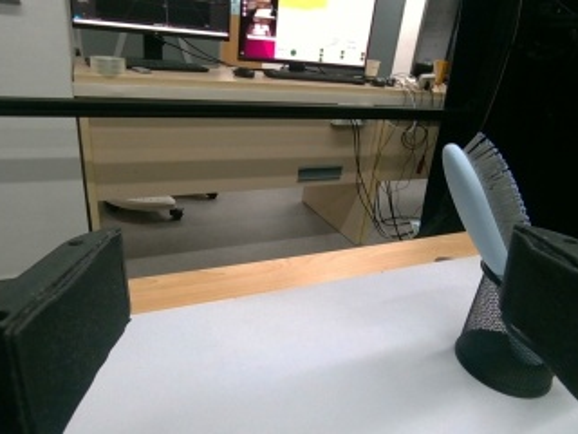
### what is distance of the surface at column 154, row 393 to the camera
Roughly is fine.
12 in

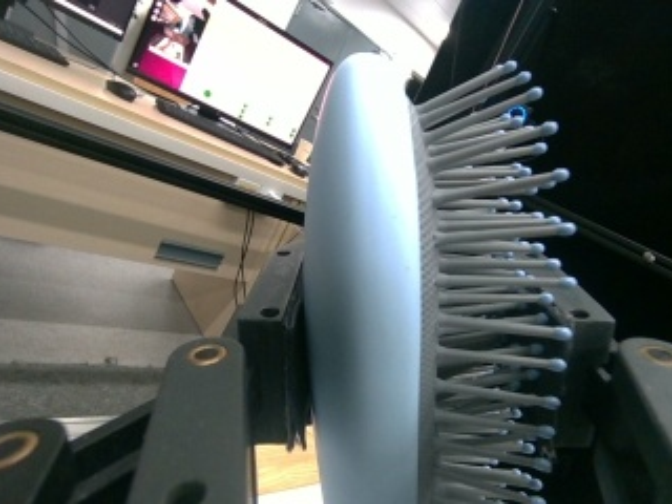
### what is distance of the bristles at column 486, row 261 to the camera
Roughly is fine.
3 in

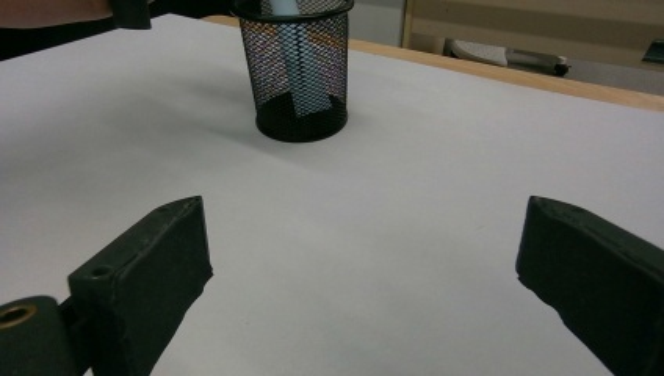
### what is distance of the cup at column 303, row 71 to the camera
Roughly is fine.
10 in

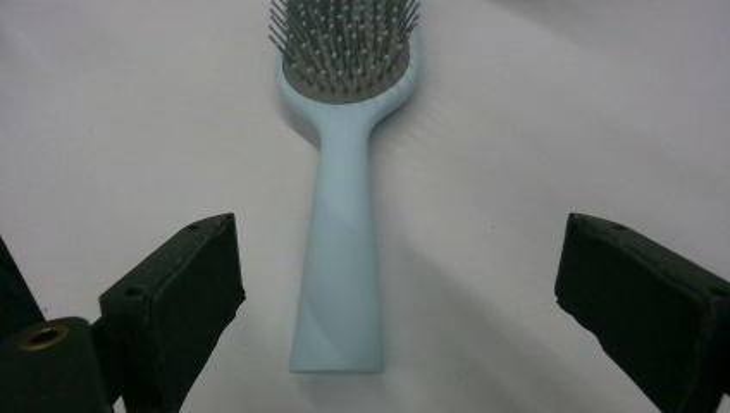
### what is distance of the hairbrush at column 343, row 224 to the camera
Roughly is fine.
6 in

